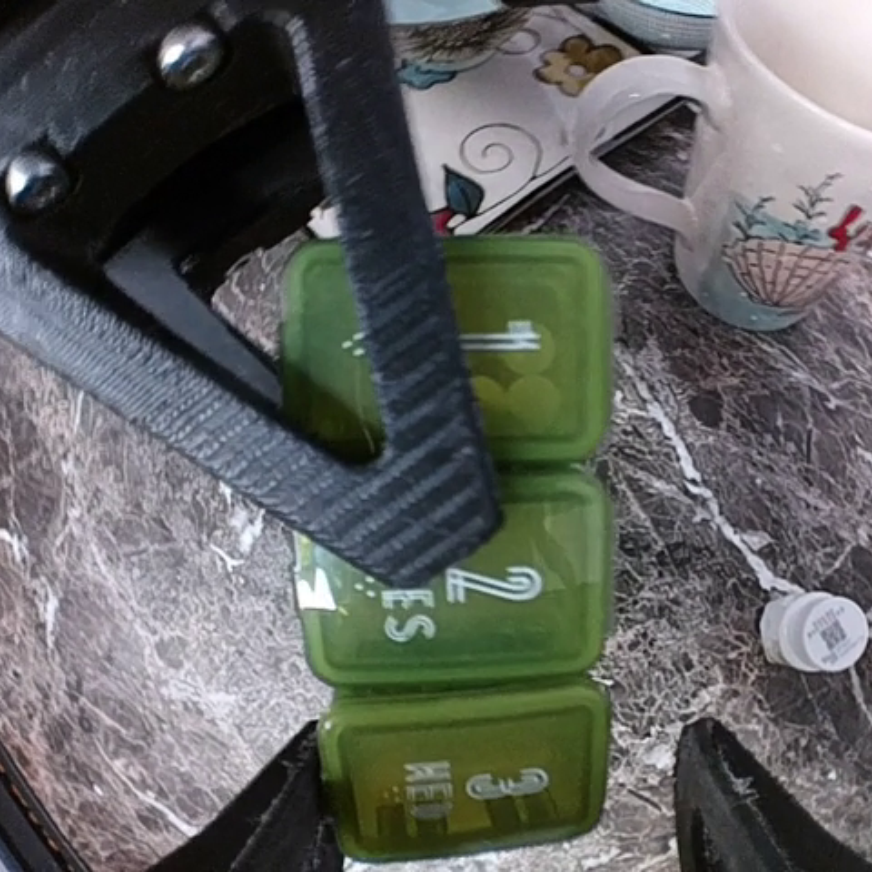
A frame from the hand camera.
For someone standing behind the camera and looking the same way, is the floral mug to their left or right? Return JSON.
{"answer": "right"}
To slide the floral mug toward the centre of the photo, which side of it should I push, left or right? Return JSON.
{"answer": "right"}
